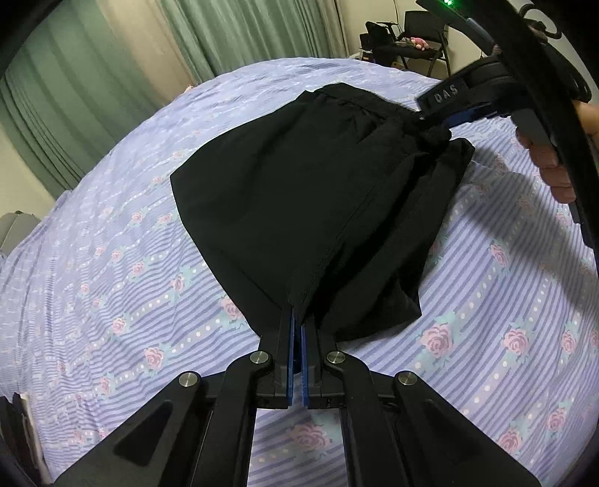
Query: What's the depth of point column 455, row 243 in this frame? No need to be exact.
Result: 0.14 m.
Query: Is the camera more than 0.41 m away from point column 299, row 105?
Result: Nope.
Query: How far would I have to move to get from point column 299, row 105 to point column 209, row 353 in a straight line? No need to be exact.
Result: 0.29 m.
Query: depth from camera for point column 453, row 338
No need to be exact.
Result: 0.11 m.
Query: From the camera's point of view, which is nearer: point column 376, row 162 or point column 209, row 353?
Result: Point column 209, row 353.
